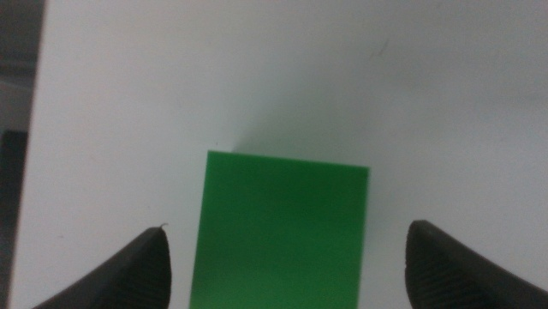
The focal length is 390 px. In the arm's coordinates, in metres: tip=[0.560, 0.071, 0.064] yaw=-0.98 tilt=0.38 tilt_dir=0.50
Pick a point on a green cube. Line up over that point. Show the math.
Green cube: at (282, 219)
Where the gripper would land: (284, 245)
Offset right in the image ≈ 0.000 m
Offset up in the image ≈ 0.009 m
Image right, in the arm's axes = (cos(yaw), sin(yaw)) = (cos(-0.98), sin(-0.98)) = (0.557, -0.830)
Image up, in the arm's axes = (-sin(yaw), cos(yaw)) = (0.830, 0.557)
Move = offset right × image right + offset up × image up = 0.000 × (0.557, -0.830) + 0.009 × (0.830, 0.557) = (0.007, 0.005) m
Goal = tip + move = (0.560, 0.071) + (0.007, 0.005) = (0.567, 0.076) m
Length of the move = √(0.007² + 0.005²) = 0.009 m
Already lined up (within 0.02 m)? 0.009 < 0.02, so yes
